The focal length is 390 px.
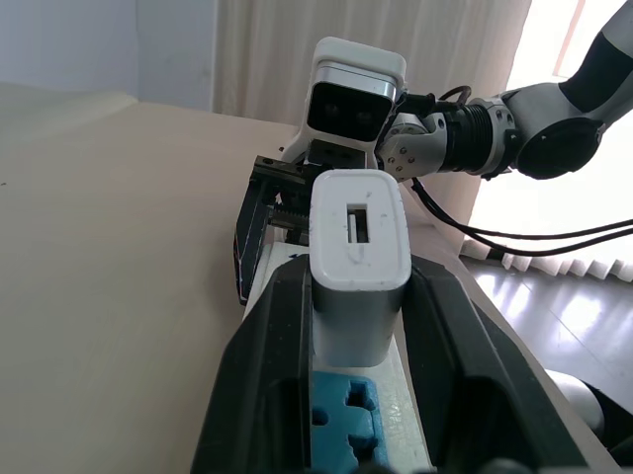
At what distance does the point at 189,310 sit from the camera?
19.4 centimetres

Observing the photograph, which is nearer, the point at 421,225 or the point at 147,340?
the point at 147,340

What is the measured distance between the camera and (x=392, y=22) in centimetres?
118.8

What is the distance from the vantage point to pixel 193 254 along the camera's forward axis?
9.50 inches

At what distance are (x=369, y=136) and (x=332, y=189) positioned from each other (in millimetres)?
120

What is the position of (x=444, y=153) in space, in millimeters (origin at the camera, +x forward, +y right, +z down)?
(313, 100, -68)

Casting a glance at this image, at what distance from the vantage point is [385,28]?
1.194 m

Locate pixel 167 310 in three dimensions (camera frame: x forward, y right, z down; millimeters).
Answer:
(191, -74, 35)

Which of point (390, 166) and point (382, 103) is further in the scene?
point (390, 166)

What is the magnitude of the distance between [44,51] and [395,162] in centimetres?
90.3

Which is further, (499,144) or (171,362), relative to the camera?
(499,144)

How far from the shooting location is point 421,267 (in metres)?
0.091

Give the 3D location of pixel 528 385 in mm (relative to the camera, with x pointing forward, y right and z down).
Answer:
(61, 33, 23)

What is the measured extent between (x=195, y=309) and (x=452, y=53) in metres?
1.300

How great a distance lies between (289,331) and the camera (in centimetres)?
6.9

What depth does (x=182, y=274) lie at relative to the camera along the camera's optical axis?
220mm

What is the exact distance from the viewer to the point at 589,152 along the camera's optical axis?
0.308 m

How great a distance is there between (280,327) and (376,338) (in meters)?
0.038

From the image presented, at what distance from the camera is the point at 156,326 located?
0.180m

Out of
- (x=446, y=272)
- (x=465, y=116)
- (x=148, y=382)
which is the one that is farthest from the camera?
(x=465, y=116)

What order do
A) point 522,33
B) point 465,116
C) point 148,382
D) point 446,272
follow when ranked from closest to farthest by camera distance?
point 446,272 → point 148,382 → point 465,116 → point 522,33

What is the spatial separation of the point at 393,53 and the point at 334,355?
6.08 inches

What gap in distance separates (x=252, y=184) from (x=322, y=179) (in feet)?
0.376
